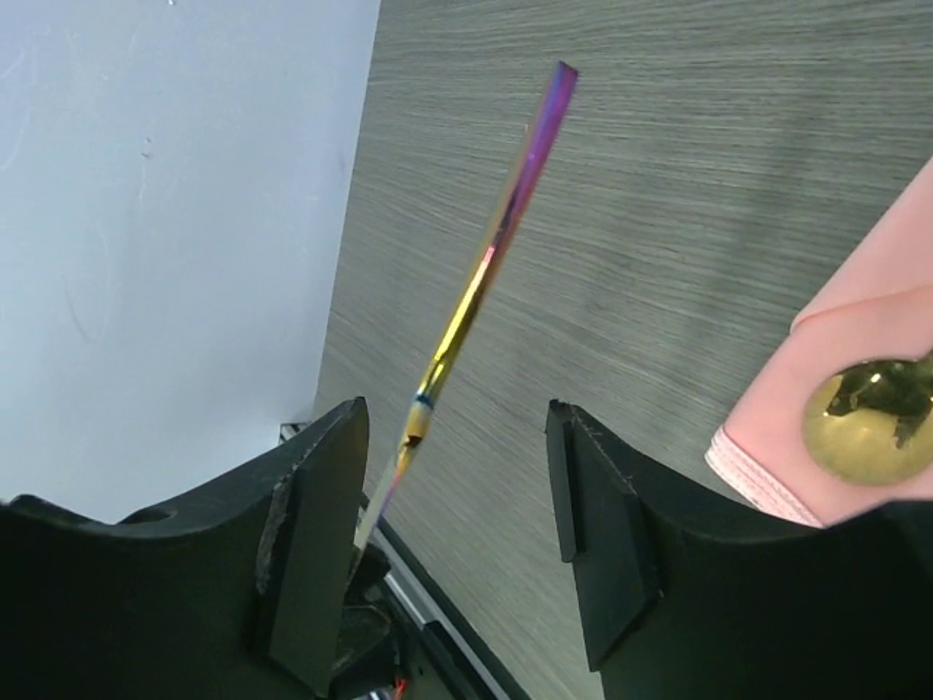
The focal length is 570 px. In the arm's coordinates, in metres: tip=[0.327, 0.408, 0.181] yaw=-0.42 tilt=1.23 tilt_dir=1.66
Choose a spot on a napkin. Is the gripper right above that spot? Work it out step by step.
Napkin: pixel (875, 328)
Going straight down, the gripper lands at: (737, 413)
Gap right in the image ≈ 0.049 m
Gap up in the image ≈ 0.031 m
Image right, in the arm's axes = (cos(yaw), sin(yaw)) = (cos(-0.42), sin(-0.42)) = (0.913, -0.408)
Image up, in the arm's axes = (-sin(yaw), cos(yaw)) = (0.408, 0.913)
Move = gap right × image right + gap up × image up = 0.049 × (0.913, -0.408) + 0.031 × (0.408, 0.913) = (0.057, 0.008) m
Target = tip + move = (0.327, 0.408) + (0.057, 0.008) = (0.384, 0.416) m
Distance to move = √(0.057² + 0.008²) = 0.058 m
Lined up (within 0.02 m)? 0.058 ≥ 0.02, so no
